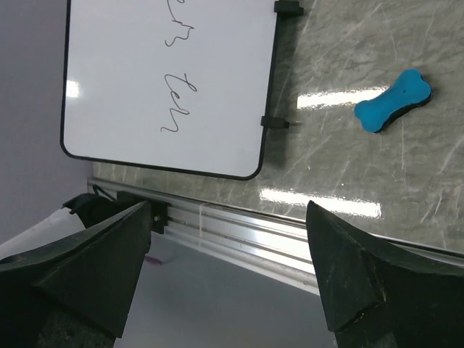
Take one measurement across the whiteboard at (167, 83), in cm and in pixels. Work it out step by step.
True span ~ 29.0 cm
Endpoints: (64, 78), (267, 89)
Span in pixels = sqrt((267 - 64)**2 + (89 - 78)**2) = 203 px
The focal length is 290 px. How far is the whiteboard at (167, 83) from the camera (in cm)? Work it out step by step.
Distance = focal length * true span / span in pixels = 290 * 29.0 / 203 = 41.4 cm
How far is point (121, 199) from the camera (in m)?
0.71
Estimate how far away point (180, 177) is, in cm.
57.4
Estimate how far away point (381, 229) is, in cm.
33.5
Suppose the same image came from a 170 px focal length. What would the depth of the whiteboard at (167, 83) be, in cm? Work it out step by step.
Distance = focal length * true span / span in pixels = 170 * 29.0 / 203 = 24.3 cm
